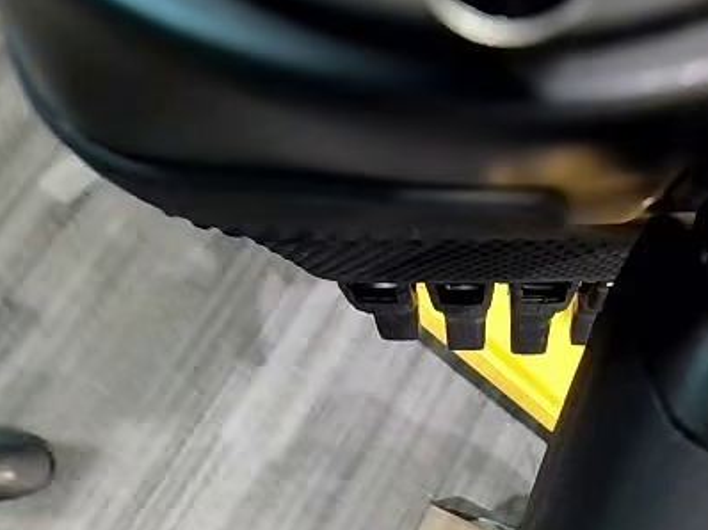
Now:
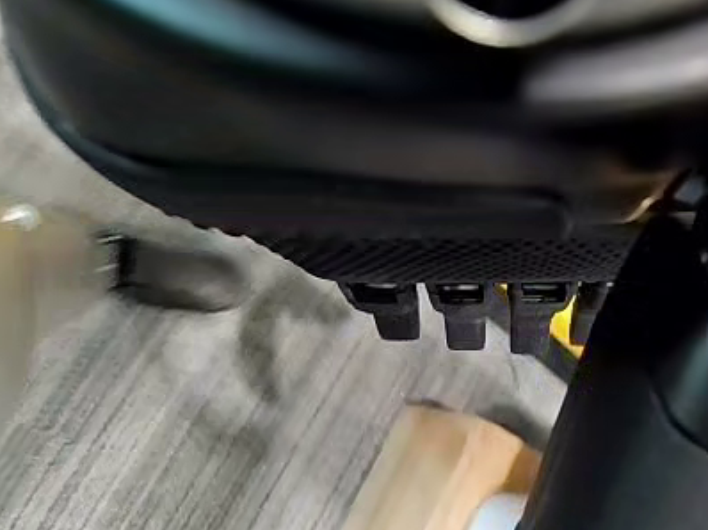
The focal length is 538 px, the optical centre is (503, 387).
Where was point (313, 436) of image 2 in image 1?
out of view
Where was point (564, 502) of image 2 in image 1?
on the gripper
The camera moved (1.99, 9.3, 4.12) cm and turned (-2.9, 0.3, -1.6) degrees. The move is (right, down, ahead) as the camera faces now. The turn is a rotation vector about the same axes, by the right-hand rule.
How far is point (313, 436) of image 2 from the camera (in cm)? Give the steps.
Match in image 1: out of view, so can't triangulate
Depth ≈ 63.1 cm
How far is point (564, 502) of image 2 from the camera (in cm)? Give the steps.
Match in image 1: it moves with the camera, so can't triangulate
Depth ≈ 9.6 cm
